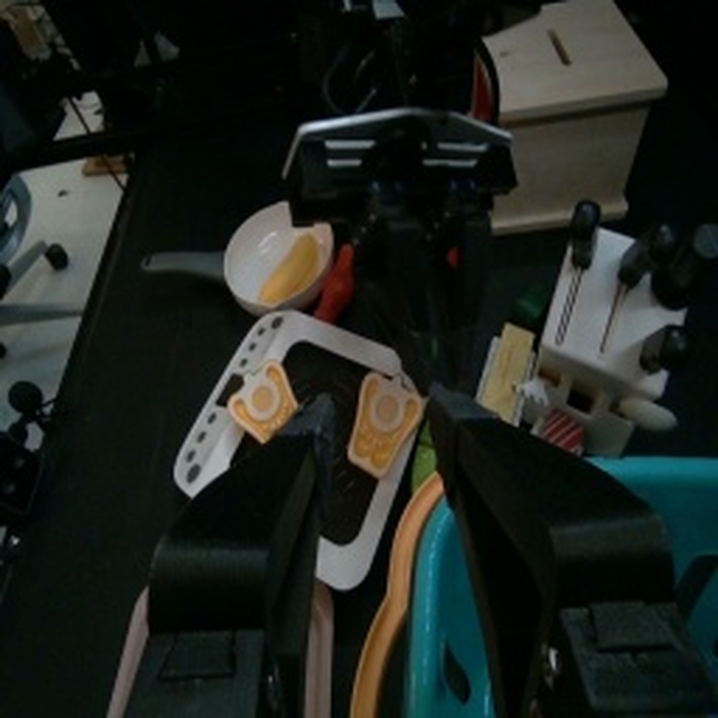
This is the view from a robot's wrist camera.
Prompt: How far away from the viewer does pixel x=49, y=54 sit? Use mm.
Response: 745 mm, roughly.

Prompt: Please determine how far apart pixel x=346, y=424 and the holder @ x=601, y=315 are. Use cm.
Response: roughly 18.6 cm

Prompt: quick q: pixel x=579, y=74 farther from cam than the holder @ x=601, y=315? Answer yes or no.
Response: yes

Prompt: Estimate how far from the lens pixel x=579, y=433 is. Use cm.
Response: Pixel x=579, y=433 sits about 31.1 cm away.

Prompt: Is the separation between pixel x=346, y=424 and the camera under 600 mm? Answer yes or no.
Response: yes

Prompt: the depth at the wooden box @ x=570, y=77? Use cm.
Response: Somewhere near 40.6 cm.

